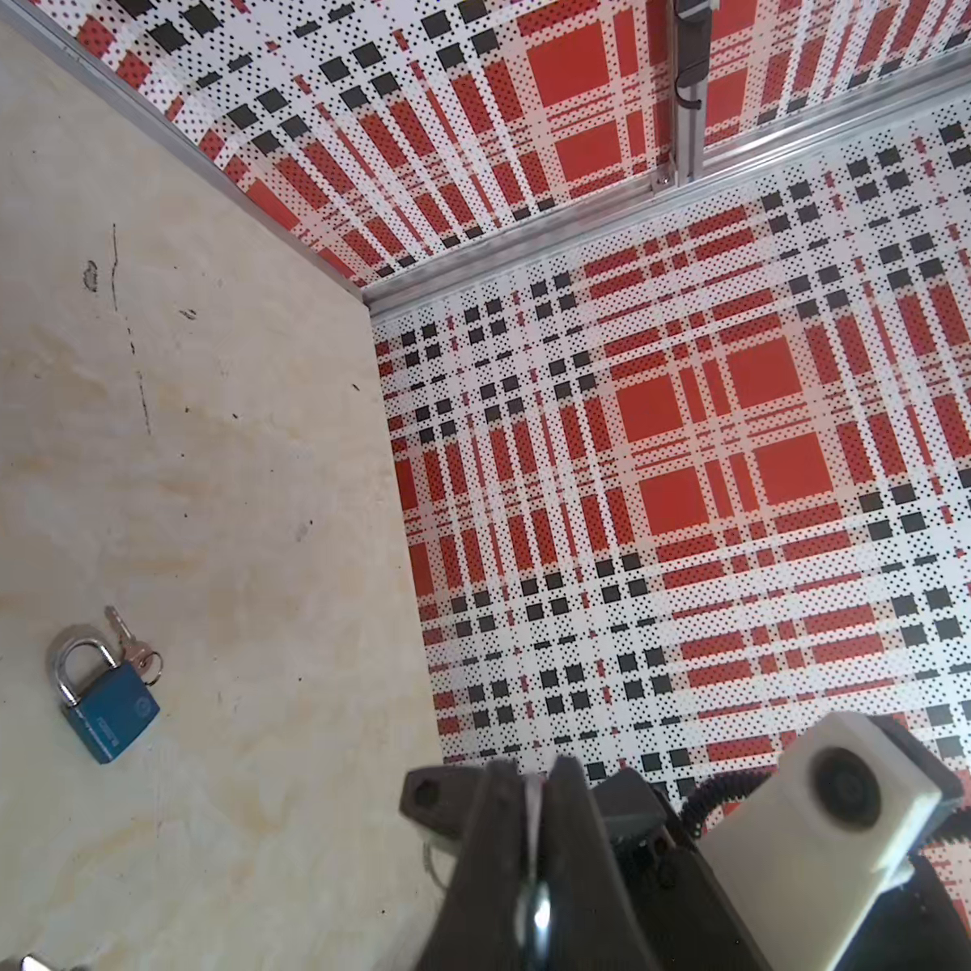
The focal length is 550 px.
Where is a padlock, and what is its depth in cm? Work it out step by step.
Position in the image: (112, 710)
Endpoints: (61, 638), (134, 741)
Apparent size = √((134 - 61)² + (741 - 638)²) = 126 px
Physical size ≈ 6.4 cm
Distance = focal length · physical size / apparent size = 550 · 6.4 / 126 = 27.9 cm
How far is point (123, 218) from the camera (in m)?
0.397
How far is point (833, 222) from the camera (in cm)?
66.4
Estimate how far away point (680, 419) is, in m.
0.685
